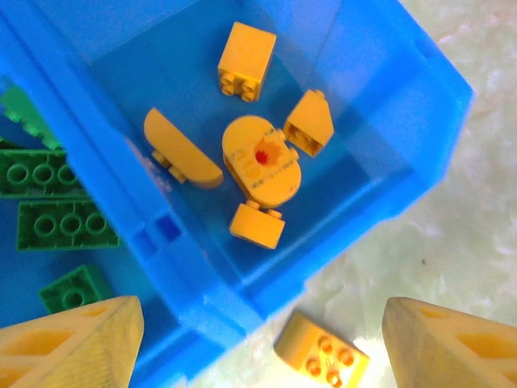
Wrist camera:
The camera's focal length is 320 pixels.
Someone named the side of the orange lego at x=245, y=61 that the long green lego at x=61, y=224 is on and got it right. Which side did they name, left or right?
left
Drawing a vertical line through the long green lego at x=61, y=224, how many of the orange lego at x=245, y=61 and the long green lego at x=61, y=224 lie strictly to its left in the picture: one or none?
none
